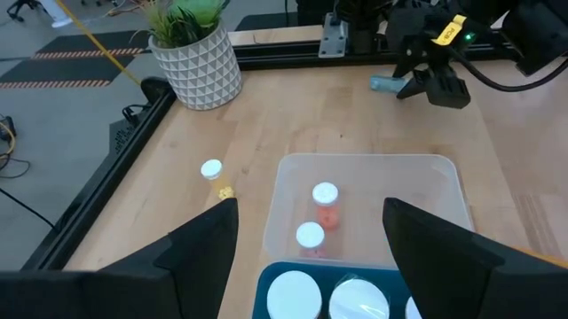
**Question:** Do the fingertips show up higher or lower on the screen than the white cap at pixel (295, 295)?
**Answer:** higher

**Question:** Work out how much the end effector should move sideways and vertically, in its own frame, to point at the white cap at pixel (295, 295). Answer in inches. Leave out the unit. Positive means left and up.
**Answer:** +0.1, -5.0

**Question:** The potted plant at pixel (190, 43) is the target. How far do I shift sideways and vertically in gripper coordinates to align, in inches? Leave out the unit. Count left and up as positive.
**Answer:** +6.4, +3.0

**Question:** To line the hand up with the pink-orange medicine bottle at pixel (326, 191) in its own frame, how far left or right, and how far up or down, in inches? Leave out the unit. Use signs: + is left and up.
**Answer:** -1.2, -3.0

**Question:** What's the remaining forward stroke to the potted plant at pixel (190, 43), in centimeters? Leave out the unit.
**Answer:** 38.7

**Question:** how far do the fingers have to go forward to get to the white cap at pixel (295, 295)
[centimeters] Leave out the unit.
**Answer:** 8.5

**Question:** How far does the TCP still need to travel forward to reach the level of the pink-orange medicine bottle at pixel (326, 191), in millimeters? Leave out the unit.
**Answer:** 173

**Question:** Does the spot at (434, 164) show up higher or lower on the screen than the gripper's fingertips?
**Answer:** higher

